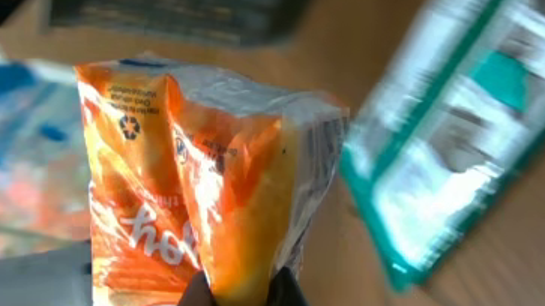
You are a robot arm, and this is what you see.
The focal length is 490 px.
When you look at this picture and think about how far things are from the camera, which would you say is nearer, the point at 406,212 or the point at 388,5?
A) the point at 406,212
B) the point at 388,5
A
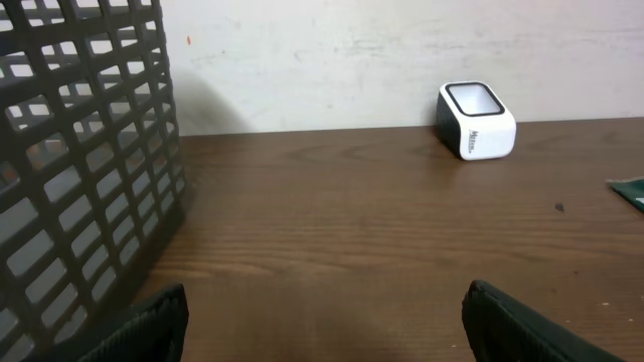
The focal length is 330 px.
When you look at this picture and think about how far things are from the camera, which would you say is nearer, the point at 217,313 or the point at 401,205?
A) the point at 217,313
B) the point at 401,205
A
